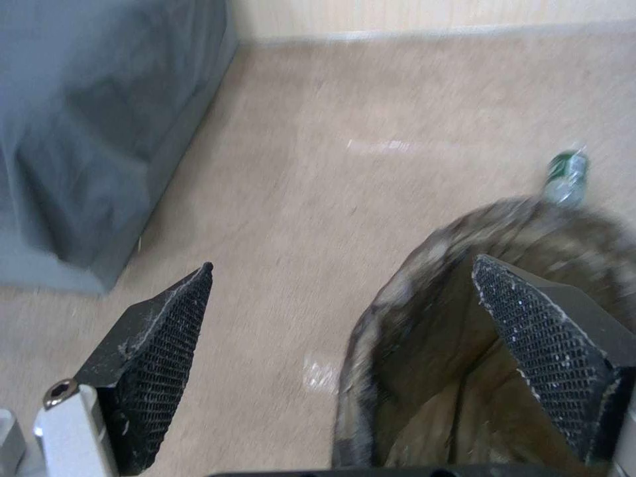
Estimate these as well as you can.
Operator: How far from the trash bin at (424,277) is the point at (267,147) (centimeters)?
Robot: Somewhere around 61 cm.
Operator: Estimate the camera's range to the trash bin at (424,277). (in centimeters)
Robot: Somewhere near 25 cm.
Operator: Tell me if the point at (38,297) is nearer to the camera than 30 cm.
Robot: no
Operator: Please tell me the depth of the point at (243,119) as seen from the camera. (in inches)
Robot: Around 34 in.
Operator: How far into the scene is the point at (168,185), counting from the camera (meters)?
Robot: It's about 0.74 m away.
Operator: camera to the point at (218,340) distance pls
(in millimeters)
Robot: About 557 mm from the camera.
